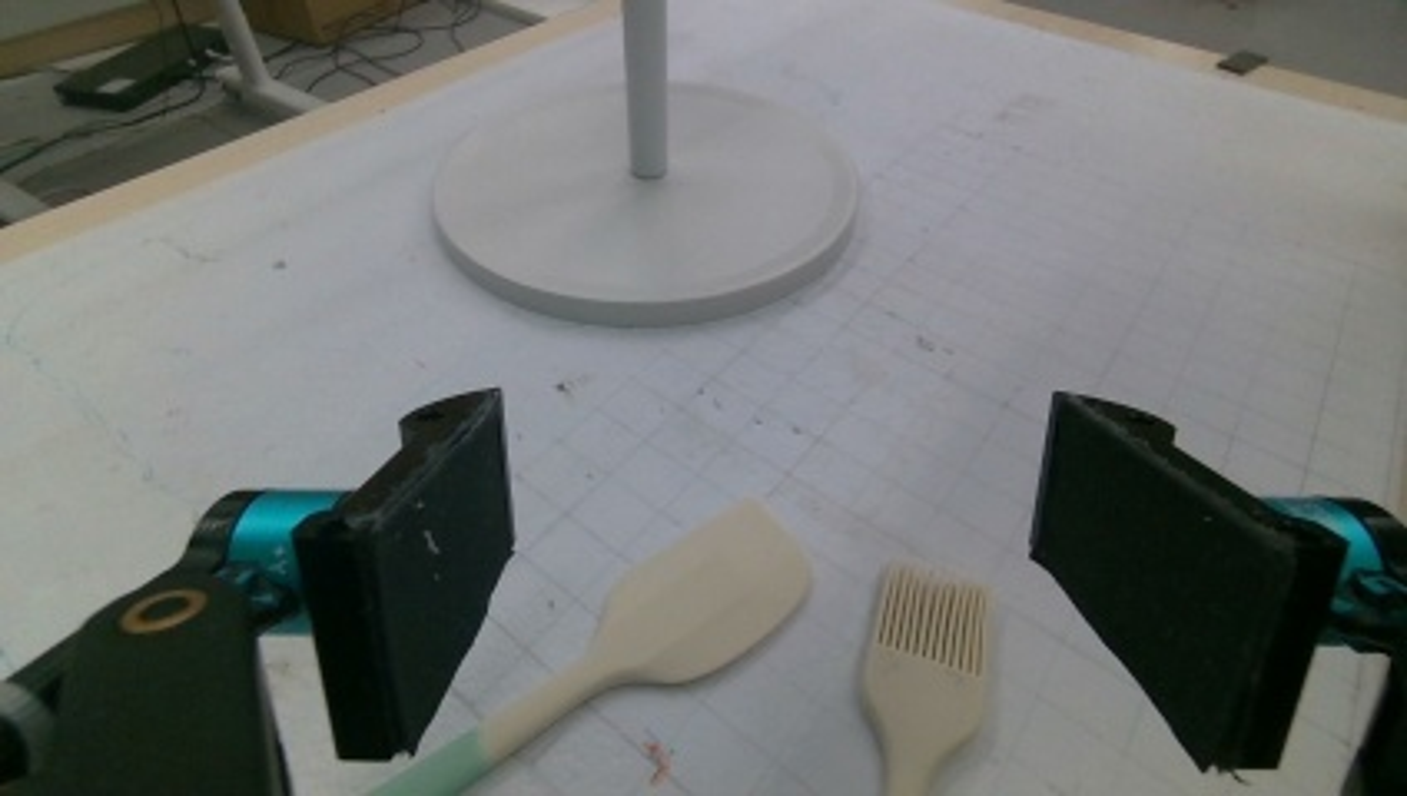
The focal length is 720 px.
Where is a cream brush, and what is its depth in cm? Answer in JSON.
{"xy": [930, 638], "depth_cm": 19.9}
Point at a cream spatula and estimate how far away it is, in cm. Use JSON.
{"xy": [691, 611], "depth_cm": 20.9}
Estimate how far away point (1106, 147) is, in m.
0.413
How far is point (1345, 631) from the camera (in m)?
0.068
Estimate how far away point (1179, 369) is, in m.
0.287
